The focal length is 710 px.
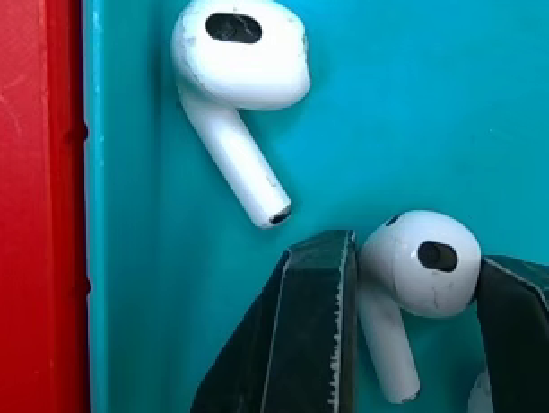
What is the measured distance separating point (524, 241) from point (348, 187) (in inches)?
1.11

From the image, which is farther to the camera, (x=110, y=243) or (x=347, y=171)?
(x=347, y=171)

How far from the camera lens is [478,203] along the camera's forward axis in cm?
10.3

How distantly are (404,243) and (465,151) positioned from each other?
20mm

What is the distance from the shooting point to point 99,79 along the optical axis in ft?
0.240

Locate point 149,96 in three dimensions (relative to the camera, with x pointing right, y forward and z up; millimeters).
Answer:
(-15, 89, 13)

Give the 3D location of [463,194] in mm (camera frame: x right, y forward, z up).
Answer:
(28, 103, 2)

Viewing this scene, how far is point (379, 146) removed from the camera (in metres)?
0.101

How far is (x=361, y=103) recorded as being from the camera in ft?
0.327

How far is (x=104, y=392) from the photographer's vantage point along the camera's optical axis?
0.267 ft

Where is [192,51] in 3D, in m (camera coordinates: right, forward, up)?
(-0.009, 0.088, 0.019)

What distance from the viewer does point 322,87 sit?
9.9 cm

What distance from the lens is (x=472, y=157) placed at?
10.1 cm

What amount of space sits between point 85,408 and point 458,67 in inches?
2.61

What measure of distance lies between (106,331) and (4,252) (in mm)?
29

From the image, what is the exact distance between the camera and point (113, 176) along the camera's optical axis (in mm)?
78

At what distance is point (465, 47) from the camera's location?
0.097 metres

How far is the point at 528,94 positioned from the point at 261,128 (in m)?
0.038

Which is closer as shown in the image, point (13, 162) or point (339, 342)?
point (339, 342)

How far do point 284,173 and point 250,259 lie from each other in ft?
0.044

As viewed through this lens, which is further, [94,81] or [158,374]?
[158,374]
